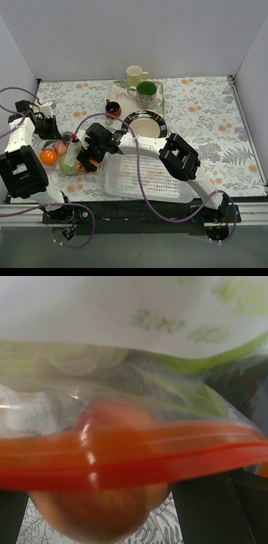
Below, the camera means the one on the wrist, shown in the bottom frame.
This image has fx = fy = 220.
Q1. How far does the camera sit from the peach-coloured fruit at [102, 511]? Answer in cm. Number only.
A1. 9.7

